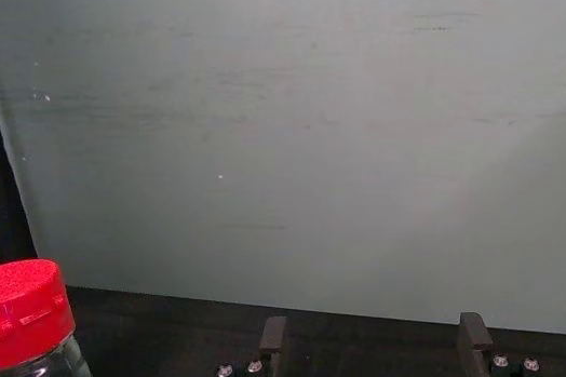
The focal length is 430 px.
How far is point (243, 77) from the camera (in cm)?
65.8
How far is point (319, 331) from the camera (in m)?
0.667
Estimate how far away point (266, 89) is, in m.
0.655
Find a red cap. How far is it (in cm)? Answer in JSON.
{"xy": [36, 319], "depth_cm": 12.6}
